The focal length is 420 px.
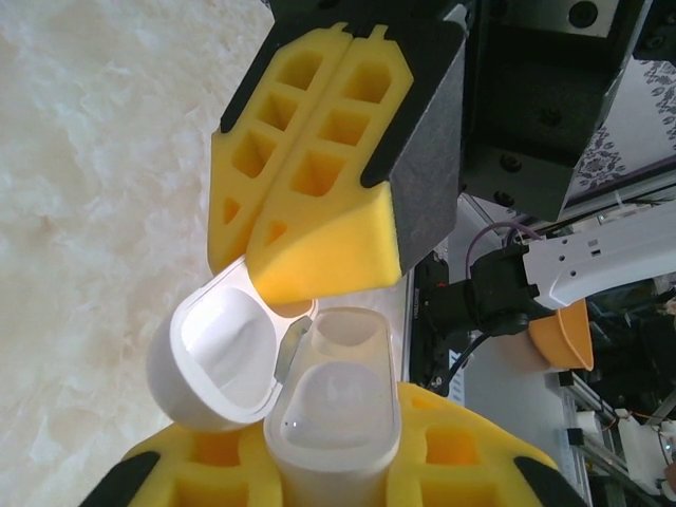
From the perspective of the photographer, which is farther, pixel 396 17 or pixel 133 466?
pixel 396 17

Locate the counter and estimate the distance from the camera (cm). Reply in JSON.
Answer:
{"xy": [95, 211], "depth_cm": 27.5}

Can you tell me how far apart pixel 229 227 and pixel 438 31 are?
6.2 centimetres

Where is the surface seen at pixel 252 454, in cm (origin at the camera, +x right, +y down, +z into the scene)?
(-1.2, 3.0, 6.3)

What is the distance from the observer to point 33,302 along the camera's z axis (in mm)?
233

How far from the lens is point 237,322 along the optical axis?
81 millimetres

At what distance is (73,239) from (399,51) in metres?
0.248

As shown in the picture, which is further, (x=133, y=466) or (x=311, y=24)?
(x=311, y=24)

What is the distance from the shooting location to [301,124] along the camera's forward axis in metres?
0.095

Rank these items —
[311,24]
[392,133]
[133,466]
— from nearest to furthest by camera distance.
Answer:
1. [133,466]
2. [392,133]
3. [311,24]

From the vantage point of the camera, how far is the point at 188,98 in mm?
362

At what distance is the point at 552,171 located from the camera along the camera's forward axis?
11.5 cm

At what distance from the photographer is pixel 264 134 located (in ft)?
0.321

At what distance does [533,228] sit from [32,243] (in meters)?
0.788

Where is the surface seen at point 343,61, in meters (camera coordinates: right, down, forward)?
(0.003, -0.045, 0.095)

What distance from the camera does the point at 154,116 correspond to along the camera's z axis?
1.088 feet

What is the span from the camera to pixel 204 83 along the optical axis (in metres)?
0.382

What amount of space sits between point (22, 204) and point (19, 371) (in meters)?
0.097
